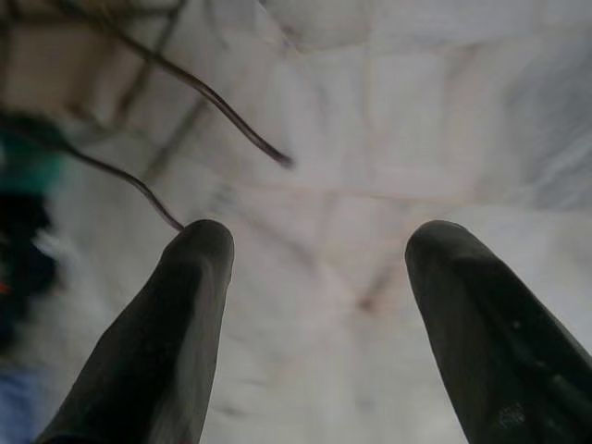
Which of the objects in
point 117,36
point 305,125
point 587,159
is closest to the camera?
point 587,159

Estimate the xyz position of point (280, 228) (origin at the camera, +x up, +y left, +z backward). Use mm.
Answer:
(-4, 31, -877)

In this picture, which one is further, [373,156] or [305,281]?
[305,281]

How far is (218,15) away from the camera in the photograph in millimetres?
966

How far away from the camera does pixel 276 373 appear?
3.024 feet

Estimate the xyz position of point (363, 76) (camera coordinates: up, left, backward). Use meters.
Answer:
(0.296, -0.139, -0.734)

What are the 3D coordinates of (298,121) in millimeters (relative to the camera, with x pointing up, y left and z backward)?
(231, -10, -824)

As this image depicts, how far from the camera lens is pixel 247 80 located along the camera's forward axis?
912 mm

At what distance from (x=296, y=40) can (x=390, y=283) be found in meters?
0.558

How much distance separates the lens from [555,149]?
51.5cm

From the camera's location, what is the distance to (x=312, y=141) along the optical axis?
0.805 metres

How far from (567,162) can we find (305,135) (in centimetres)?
47.8

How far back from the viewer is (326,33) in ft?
2.537

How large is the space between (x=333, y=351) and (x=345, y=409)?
0.403 ft

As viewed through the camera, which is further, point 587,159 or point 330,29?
point 330,29

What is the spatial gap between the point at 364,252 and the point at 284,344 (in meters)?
0.318

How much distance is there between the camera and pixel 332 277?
0.793m

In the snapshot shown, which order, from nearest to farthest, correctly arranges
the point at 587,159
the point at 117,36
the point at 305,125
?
the point at 587,159
the point at 117,36
the point at 305,125

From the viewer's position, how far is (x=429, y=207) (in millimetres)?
667

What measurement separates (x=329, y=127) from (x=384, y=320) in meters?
0.407

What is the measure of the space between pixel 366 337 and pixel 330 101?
0.489 metres

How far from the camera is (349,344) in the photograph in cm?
77.8
